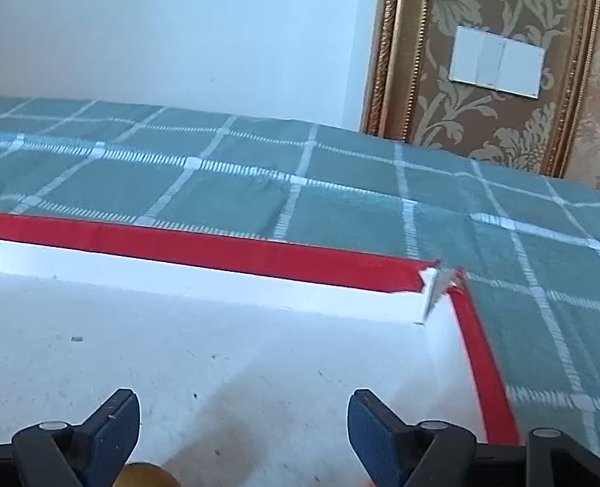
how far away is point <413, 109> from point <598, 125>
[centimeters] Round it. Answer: Just about 44 cm.
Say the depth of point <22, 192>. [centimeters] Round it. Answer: It's roughly 35 cm from the lens.
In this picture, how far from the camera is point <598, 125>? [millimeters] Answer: The depth is 900 mm.
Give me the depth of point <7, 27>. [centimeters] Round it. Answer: Estimated at 69 cm.
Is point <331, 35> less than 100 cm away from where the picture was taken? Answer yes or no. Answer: Yes.
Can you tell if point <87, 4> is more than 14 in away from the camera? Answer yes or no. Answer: Yes.
